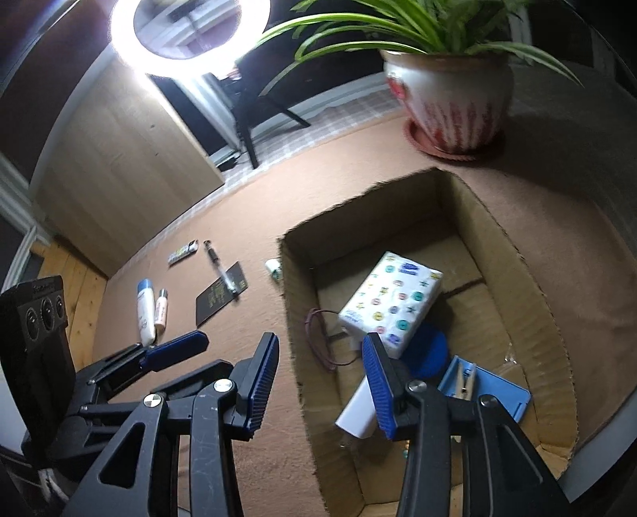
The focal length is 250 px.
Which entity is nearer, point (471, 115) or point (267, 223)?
point (471, 115)

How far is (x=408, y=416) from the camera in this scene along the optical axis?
0.217 ft

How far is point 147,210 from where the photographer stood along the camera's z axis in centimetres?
47.3

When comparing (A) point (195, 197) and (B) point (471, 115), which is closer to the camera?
(B) point (471, 115)

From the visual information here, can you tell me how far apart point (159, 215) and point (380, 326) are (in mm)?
569

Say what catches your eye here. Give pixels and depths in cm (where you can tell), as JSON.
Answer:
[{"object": "open cardboard box", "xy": [294, 318], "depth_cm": 18.7}, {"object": "patterned tissue pack", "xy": [392, 302], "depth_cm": 17.3}, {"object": "blue case", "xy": [489, 388], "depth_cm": 13.7}, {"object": "potted spider plant", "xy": [454, 103], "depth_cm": 17.5}, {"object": "black card", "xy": [221, 292], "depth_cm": 31.7}, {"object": "ring light", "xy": [186, 35]}]

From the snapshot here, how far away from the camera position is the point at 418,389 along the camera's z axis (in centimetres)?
7.5

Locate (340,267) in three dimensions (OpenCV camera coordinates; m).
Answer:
(0.021, -0.008, 0.250)

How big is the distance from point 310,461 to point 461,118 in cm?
37.4

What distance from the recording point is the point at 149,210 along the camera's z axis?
47.5cm

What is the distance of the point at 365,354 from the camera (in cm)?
11.3

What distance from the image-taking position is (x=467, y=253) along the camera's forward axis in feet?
0.649

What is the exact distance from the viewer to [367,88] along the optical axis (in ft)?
1.462

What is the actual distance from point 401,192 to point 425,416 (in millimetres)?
188

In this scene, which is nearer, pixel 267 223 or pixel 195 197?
pixel 267 223

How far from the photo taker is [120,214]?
46.1 centimetres

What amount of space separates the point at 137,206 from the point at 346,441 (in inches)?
24.68

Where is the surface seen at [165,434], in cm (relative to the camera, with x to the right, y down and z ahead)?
(-5.0, 5.1, 5.5)
